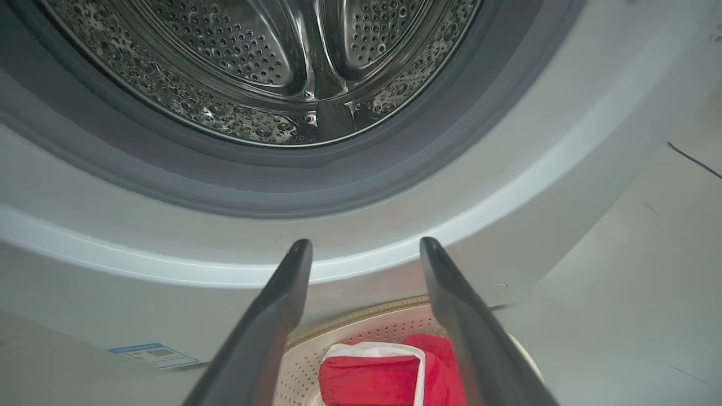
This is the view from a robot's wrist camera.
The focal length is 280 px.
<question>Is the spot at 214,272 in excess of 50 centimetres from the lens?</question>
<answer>no</answer>
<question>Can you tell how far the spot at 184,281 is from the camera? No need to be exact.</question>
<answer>roughly 0.18 metres</answer>
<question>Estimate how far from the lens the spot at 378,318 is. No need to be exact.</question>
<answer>roughly 0.28 metres</answer>
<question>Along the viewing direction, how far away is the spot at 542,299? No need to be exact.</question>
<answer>roughly 0.46 metres</answer>
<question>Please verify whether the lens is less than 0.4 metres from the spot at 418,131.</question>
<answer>yes</answer>
